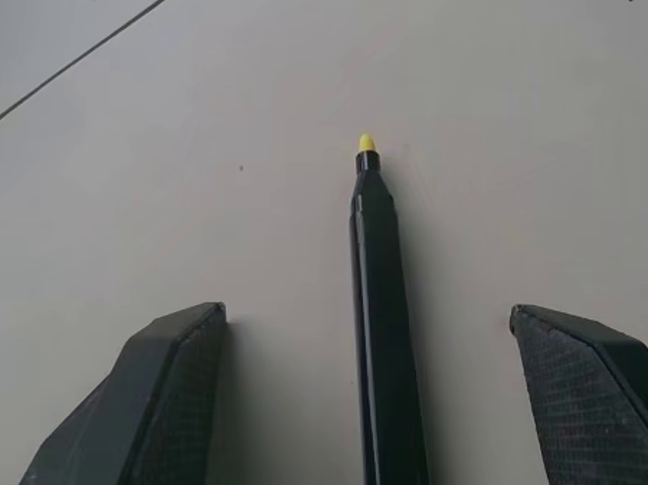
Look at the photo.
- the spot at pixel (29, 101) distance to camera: 14 cm.
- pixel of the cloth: Cloth not found.
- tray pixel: No tray visible.
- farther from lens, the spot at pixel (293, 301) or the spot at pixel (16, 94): The spot at pixel (16, 94).
